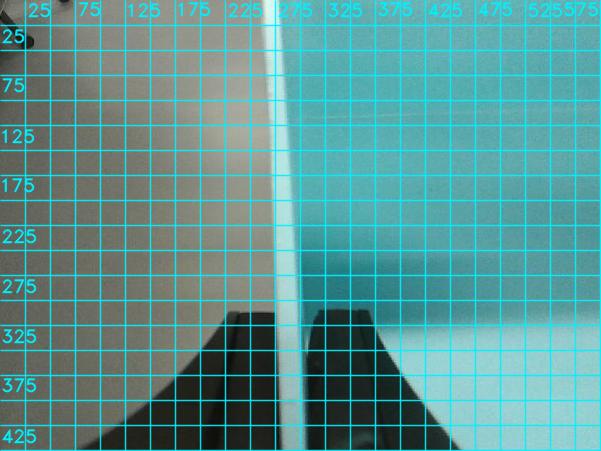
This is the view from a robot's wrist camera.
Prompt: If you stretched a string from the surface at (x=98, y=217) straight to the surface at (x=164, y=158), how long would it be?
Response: approx. 29.2 cm

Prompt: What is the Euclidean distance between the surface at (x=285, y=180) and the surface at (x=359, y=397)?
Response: approx. 4.6 cm

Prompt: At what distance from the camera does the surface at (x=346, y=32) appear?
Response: approx. 19.2 cm

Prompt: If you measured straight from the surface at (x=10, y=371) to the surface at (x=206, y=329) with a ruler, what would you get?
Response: approx. 46.0 cm

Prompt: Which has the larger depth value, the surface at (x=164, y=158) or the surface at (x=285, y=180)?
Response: the surface at (x=164, y=158)

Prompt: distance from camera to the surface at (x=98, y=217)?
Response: approx. 141.9 cm

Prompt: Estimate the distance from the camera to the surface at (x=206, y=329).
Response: approx. 124.0 cm

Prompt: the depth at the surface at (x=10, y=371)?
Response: approx. 112.5 cm

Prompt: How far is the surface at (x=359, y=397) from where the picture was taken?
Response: approx. 8.1 cm

